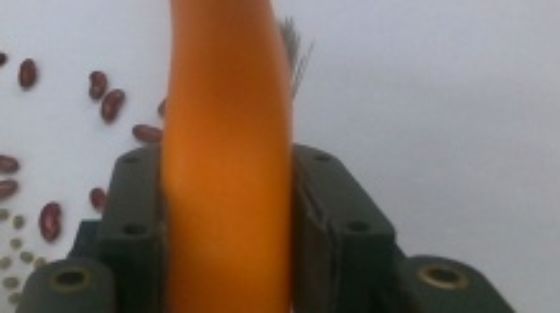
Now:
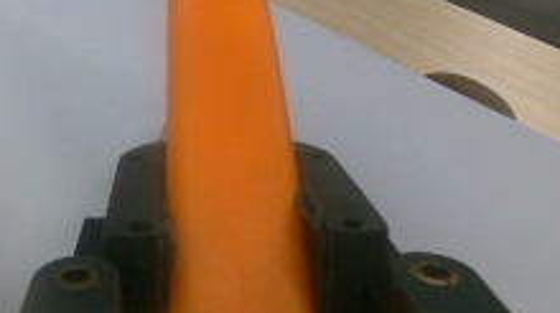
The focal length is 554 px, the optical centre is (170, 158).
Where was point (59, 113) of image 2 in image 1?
out of view
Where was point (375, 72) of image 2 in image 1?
out of view
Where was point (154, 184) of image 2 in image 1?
on the gripper
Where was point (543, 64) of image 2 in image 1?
out of view
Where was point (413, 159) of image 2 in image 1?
out of view
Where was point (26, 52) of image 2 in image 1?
out of view
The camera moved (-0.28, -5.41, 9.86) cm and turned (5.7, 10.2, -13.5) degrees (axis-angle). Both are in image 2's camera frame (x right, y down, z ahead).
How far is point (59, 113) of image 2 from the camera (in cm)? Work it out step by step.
Match in image 1: out of view, so can't triangulate
Depth by eye ≈ 19.9 cm
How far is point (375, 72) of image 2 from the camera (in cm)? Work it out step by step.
Match in image 1: out of view, so can't triangulate
Depth by eye ≈ 23.2 cm
